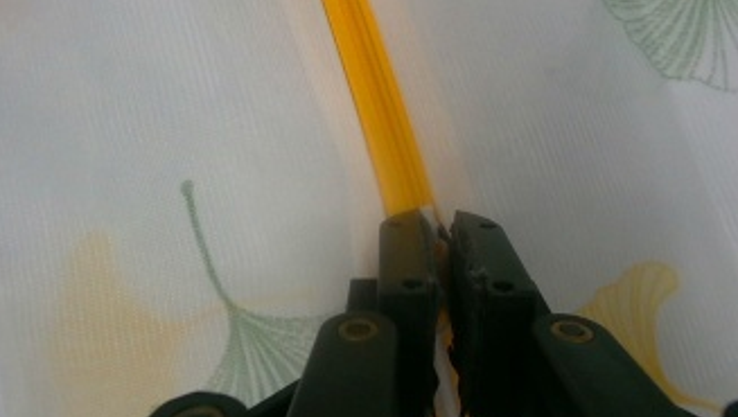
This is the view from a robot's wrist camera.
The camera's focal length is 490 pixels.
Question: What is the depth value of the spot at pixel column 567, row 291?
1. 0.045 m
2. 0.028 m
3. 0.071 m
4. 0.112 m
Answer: 4

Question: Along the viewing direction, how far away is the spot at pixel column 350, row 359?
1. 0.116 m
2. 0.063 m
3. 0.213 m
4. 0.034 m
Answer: 2

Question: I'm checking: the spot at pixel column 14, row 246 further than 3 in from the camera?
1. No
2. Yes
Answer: 2

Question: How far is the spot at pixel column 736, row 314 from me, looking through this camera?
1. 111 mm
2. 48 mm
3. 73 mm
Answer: 1

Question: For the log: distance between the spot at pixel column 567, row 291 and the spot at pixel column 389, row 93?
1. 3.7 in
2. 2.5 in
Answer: 2

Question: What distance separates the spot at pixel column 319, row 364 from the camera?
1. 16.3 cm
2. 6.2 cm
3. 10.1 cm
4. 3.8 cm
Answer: 2

